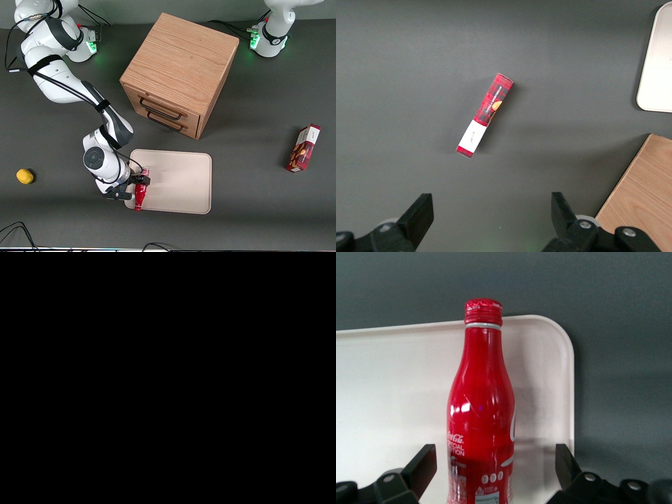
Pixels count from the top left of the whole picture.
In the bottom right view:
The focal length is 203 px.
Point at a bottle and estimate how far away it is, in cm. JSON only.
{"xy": [483, 410], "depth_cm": 13.5}
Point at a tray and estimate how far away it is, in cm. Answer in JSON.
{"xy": [388, 382], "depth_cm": 21.3}
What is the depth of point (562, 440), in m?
0.174
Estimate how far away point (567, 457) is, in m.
0.117
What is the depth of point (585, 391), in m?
0.172
